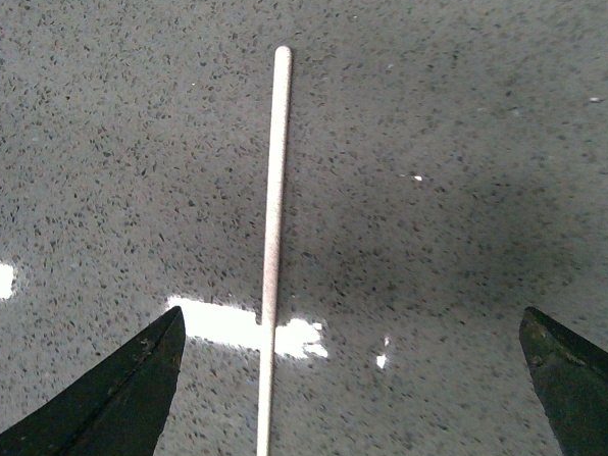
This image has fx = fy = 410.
Find the distance between point [365, 414] and the camera. [centimetres] Reply in plain English.
Maybe 18.1 cm.
How far off is point [453, 58] from whoever took this picture, in centimetres? Reply in plain English.
Approximately 17.5 cm.
Point [583, 346] or point [152, 234], farther from camera? Reply in plain English.
Point [152, 234] is further.
